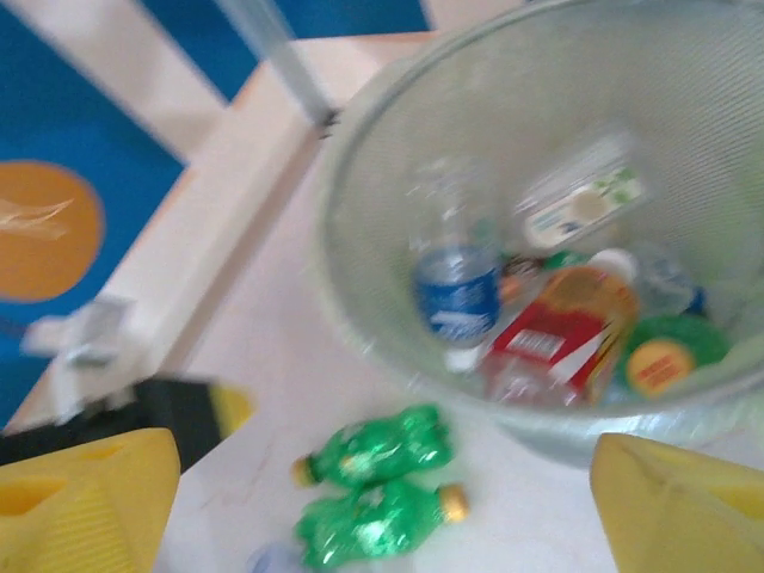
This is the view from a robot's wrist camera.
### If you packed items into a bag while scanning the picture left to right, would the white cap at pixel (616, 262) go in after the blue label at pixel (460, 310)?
yes

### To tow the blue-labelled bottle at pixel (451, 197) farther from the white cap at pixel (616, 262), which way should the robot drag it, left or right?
left

